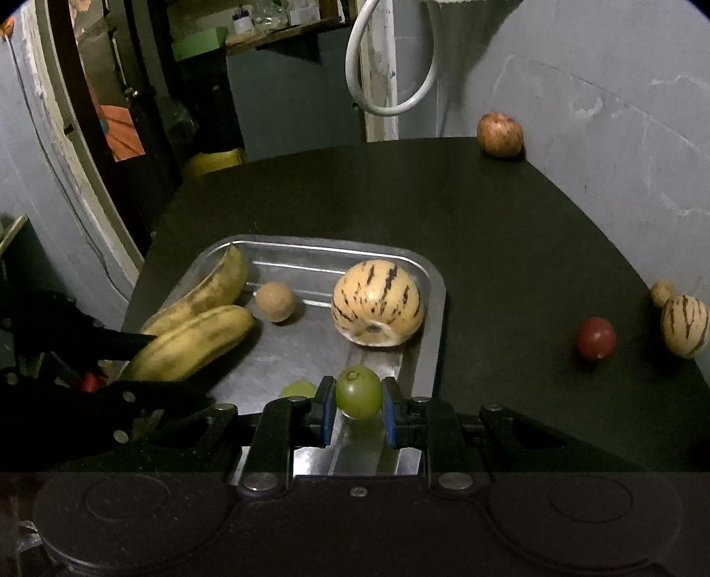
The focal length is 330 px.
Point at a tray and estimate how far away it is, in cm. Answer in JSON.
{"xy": [304, 347], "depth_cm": 21.7}
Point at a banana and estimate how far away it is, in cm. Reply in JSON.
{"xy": [178, 353], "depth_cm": 17.7}
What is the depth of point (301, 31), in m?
0.696
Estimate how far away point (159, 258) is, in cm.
29.5
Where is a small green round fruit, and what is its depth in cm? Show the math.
Location: (358, 389)
Opposite edges: (358, 365), (358, 418)
Size in pixels = 418 - 365 = 53 px
True size ≈ 2.3 cm
Distance from the camera = focal length × true size / size in pixels = 330 × 2.3 / 53 = 14.3 cm
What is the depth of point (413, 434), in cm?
9.7
